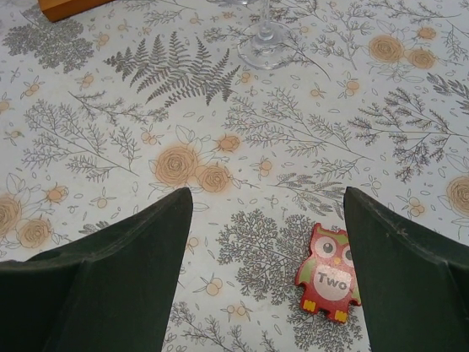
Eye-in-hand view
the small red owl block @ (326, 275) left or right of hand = right
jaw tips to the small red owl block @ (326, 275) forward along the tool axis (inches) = 0.6
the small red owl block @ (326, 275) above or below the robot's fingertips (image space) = below
